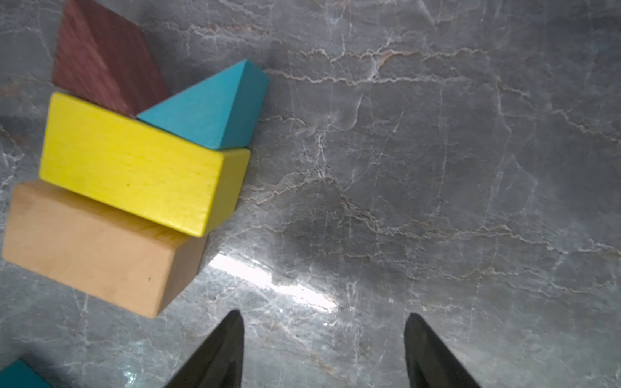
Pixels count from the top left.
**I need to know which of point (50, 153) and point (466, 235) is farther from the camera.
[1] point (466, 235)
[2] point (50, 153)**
1

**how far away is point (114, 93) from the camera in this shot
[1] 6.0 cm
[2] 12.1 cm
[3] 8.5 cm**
3

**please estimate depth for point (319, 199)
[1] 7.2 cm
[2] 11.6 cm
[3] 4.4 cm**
2

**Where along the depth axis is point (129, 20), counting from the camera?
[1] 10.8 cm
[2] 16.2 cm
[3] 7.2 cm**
1

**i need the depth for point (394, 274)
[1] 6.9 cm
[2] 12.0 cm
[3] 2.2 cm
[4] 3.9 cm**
2

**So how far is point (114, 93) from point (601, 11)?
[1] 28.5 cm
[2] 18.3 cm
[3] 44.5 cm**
2

